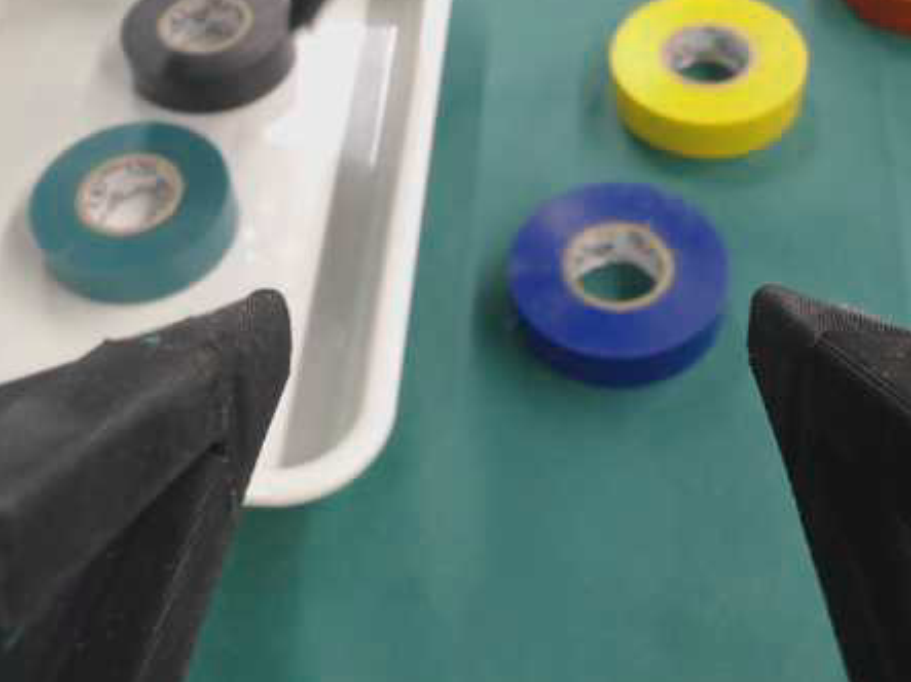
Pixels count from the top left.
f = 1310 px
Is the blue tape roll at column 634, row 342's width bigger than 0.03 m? Yes.
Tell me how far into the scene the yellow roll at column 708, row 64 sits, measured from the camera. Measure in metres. 0.523 m.
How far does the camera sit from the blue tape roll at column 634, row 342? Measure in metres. 0.423 m.
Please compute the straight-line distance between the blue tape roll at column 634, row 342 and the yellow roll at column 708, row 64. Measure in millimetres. 151 mm.
